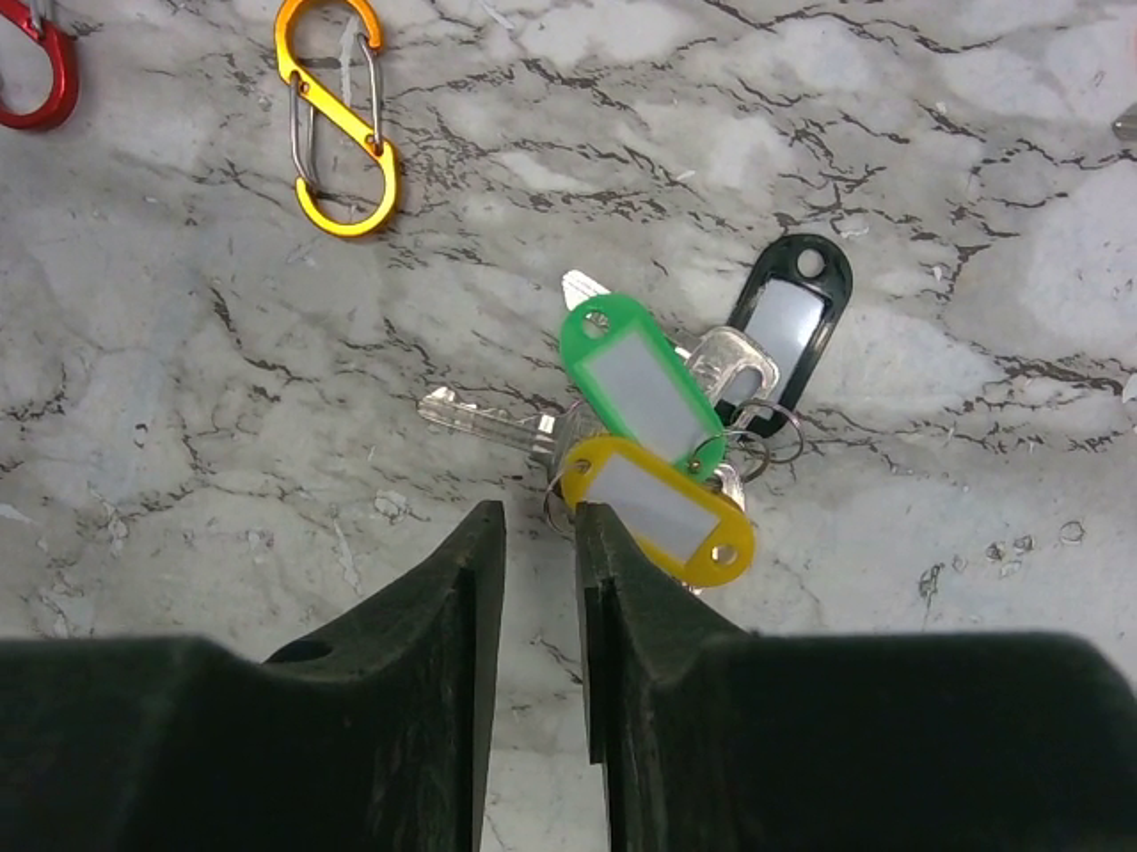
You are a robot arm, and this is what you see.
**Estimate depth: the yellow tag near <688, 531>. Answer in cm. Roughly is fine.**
16 cm

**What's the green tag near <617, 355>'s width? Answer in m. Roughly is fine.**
0.02 m

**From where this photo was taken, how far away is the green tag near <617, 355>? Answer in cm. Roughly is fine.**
16 cm

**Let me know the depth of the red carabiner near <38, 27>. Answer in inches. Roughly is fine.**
6 in

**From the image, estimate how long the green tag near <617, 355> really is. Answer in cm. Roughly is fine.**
5 cm

